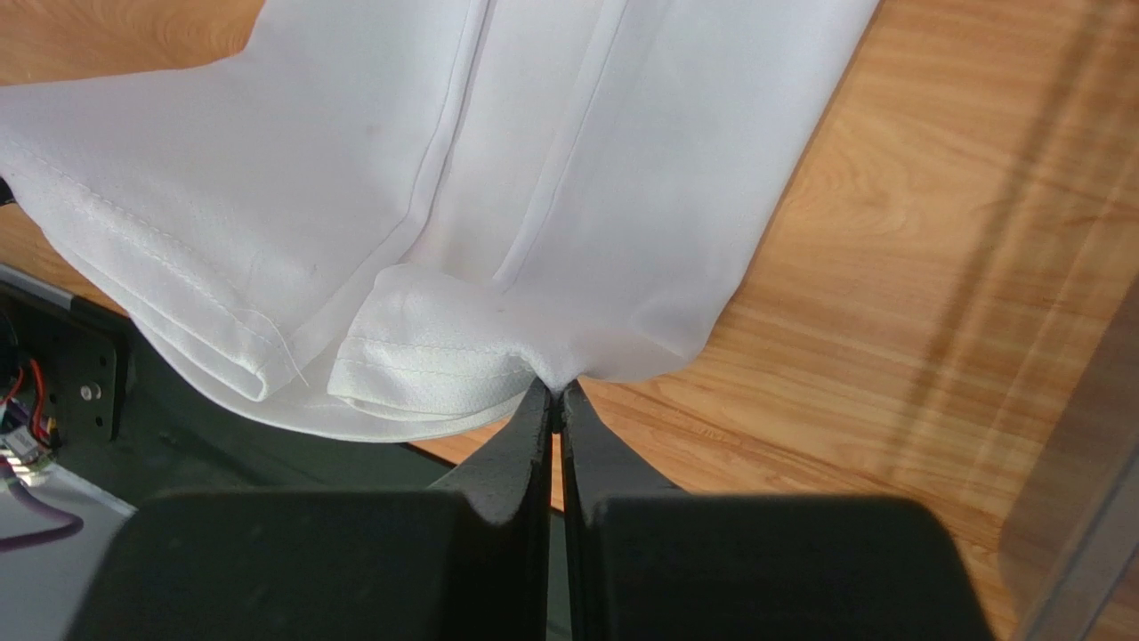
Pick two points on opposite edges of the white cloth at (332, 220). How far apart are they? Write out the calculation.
Actual span ≈ 24.3 cm
Edge pixels: (35, 220), (766, 220)
Span in pixels = 766 − 35 = 731 px
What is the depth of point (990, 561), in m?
0.216
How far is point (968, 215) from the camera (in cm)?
19.9
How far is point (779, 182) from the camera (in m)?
0.214
